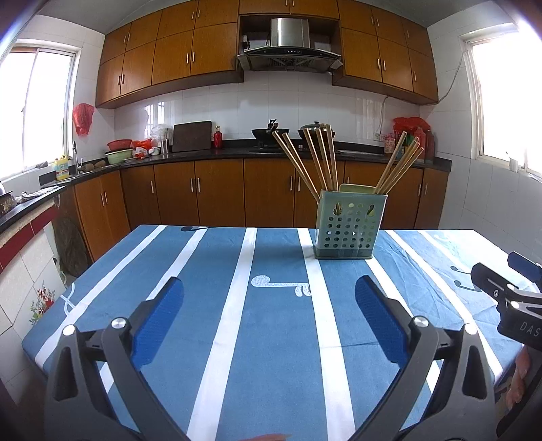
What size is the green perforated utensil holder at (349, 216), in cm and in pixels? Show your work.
Real span ≈ 15.1 cm
Edges: (347, 259), (354, 184)
Span in the image = sqrt((354 - 347)^2 + (259 - 184)^2) = 75 px
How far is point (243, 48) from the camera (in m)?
1.427
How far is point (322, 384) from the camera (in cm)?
16.3
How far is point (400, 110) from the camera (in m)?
1.692
